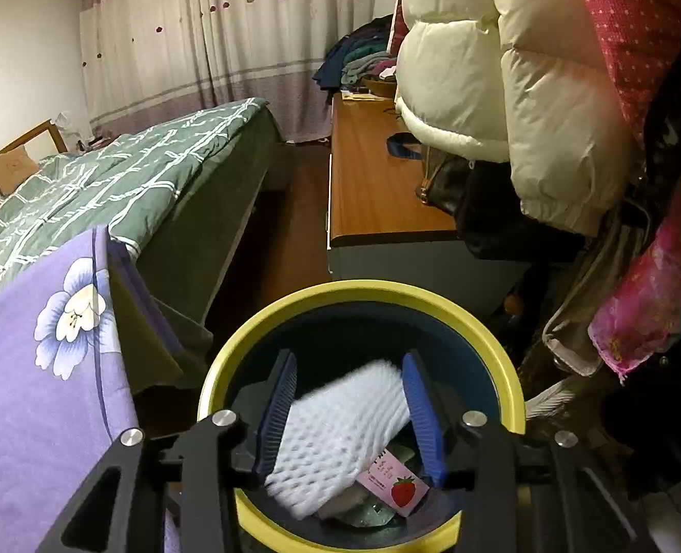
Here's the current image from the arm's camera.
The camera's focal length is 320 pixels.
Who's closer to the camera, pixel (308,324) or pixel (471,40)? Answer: pixel (471,40)
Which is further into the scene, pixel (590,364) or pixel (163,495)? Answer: pixel (590,364)
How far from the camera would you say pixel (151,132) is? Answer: 159.0 cm
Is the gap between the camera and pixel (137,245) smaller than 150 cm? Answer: yes
